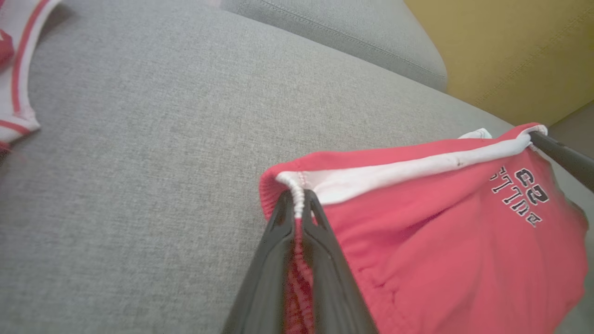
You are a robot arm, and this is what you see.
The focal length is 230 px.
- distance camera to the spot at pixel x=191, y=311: 10cm
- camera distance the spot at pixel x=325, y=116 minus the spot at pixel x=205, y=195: 7cm
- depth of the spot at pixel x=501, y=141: 21cm
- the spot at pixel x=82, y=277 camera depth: 9cm
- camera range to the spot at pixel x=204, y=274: 10cm
